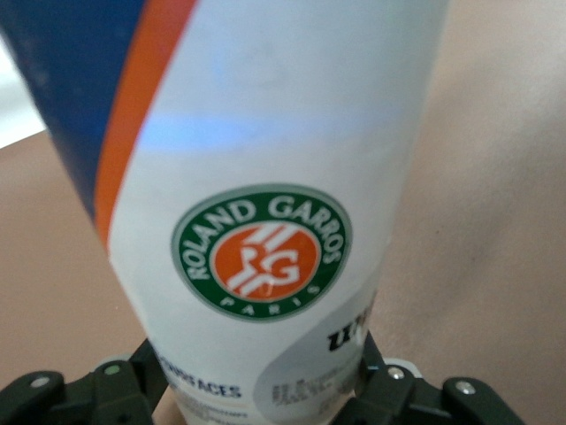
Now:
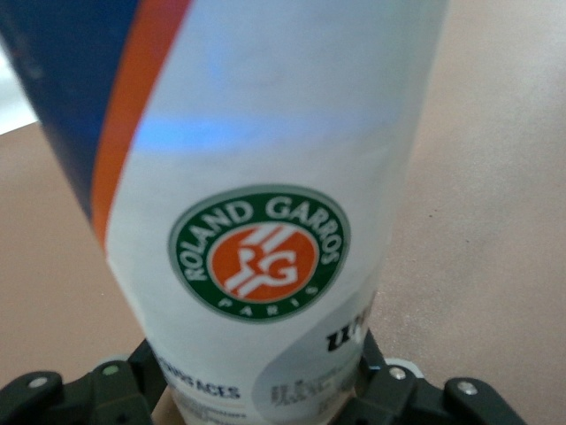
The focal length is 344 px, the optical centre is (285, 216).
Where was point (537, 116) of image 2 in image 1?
[544, 128]
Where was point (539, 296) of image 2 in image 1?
[545, 317]
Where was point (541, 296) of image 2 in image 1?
[546, 317]
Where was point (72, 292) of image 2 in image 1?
[84, 307]
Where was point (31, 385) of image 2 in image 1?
on the gripper
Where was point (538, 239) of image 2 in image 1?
[543, 258]
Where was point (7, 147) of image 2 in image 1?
[16, 155]
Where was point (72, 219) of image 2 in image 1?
[82, 231]
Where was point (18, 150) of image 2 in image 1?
[27, 158]
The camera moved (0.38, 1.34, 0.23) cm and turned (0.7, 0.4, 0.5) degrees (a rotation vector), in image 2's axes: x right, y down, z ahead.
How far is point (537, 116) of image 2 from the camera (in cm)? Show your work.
In image 1: (544, 128)
Lens distortion: small
Corrected for the turn = (544, 128) rotated by (-0.7, -0.4, -0.5) degrees = (539, 131)
Shift in y = 131 - 116 = 15 px
Pixels from centre = 131 - 216 = -85 px
Depth = (focal length · move down - pixels from centre · move ahead) / shift = (344 · 1.34 - (-85) · 0.23) / 15 = (460.96 - (-19.55)) / 15 = 480.51 / 15 = 32.0 cm
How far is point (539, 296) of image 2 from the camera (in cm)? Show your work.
In image 1: (545, 317)
Lens distortion: small
Corrected for the turn = (545, 317) rotated by (-0.7, -0.4, -0.5) degrees = (543, 319)
Shift in y = 319 - 296 = 23 px
Pixels from centre = 319 - 216 = 103 px
Depth = (focal length · move down - pixels from centre · move ahead) / shift = (344 · 1.34 - 103 · 0.23) / 23 = (460.96 - 23.69) / 23 = 437.27 / 23 = 19.0 cm
